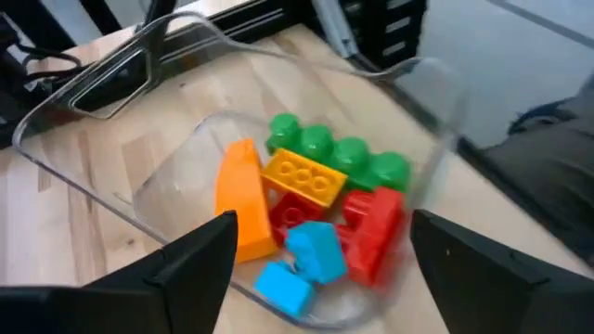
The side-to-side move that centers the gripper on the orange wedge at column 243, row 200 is 5.2 cm left.
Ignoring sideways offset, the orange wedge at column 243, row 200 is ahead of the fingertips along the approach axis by 10.5 cm.
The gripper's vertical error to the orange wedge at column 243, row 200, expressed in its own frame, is 4.2 cm down.
